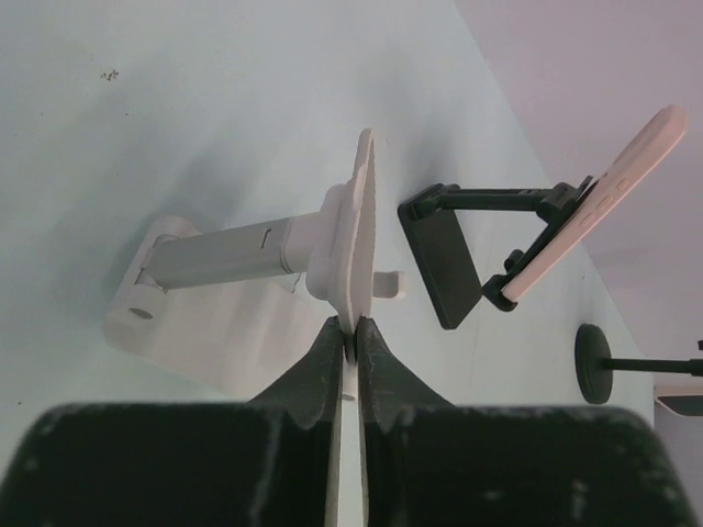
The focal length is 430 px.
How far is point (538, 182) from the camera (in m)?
0.565
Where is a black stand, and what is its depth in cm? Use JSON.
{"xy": [428, 219], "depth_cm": 35.6}
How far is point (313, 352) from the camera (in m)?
0.109
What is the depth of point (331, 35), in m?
0.311
